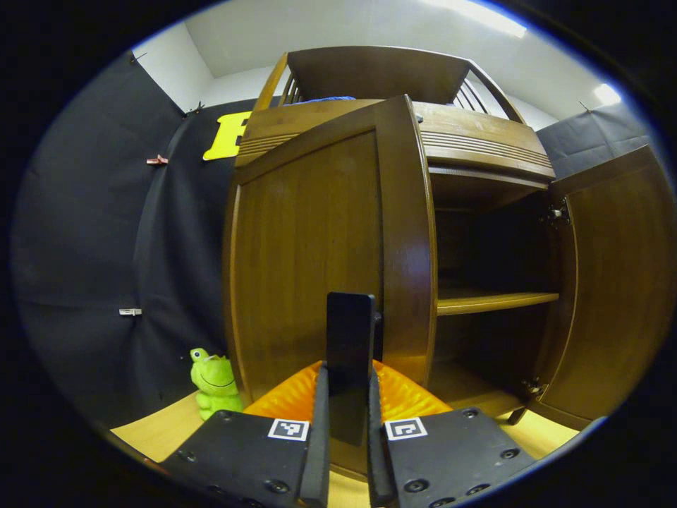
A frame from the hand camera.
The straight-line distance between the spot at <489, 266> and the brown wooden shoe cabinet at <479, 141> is 40.2 cm.
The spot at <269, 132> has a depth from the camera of 31.9 cm.
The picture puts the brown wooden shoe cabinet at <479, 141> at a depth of 28.2 cm.
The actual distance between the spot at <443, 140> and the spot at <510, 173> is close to 13.4 cm.
